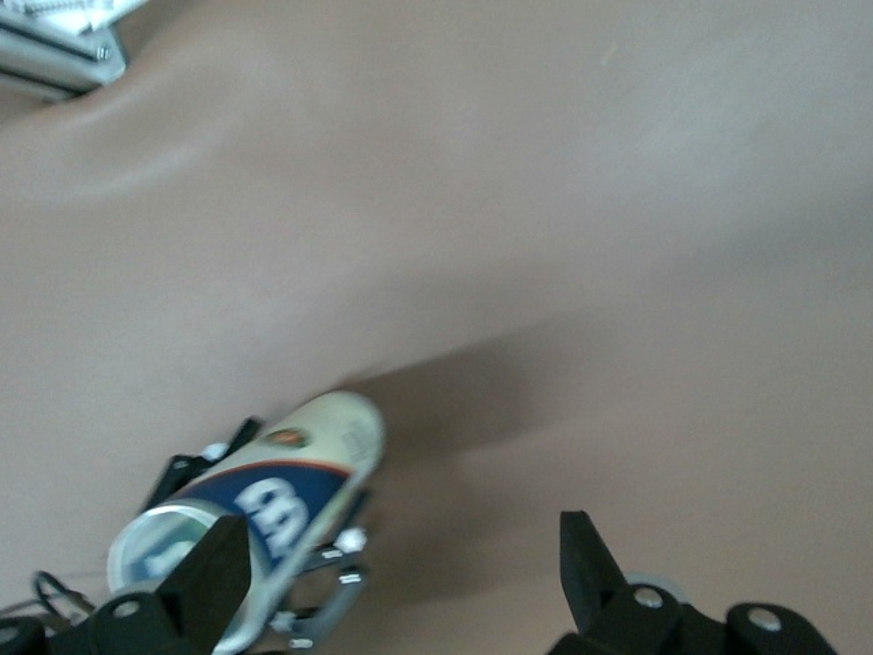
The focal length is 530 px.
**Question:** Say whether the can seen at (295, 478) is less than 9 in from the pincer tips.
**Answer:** Yes.

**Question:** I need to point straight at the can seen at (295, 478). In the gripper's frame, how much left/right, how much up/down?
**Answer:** Left 2.7 in / down 1.5 in.

